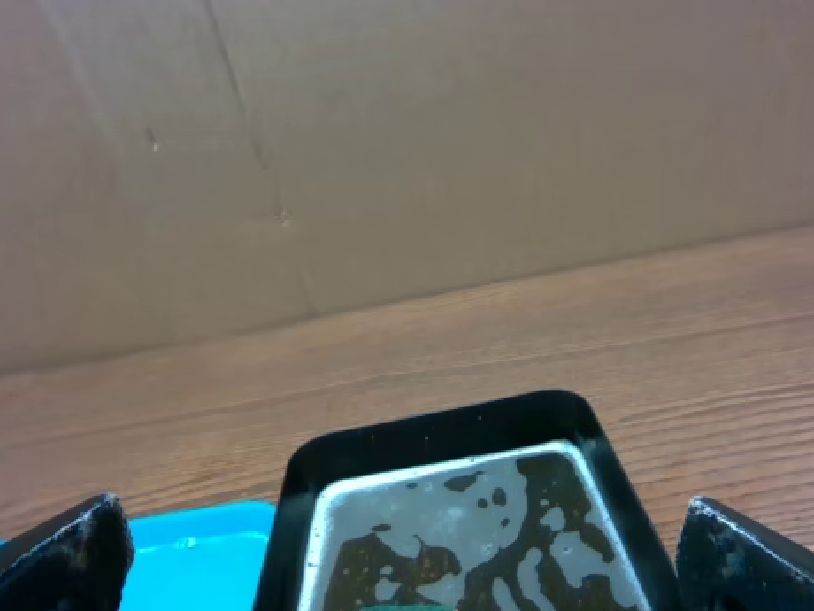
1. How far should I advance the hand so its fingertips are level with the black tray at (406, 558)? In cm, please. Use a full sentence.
The forward offset of the black tray at (406, 558) from the gripper's fingertips along the gripper's axis is 16.1 centimeters.
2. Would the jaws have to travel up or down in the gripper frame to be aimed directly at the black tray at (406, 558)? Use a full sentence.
To aim directly at the black tray at (406, 558), the end effector must shift, in its own frame, down.
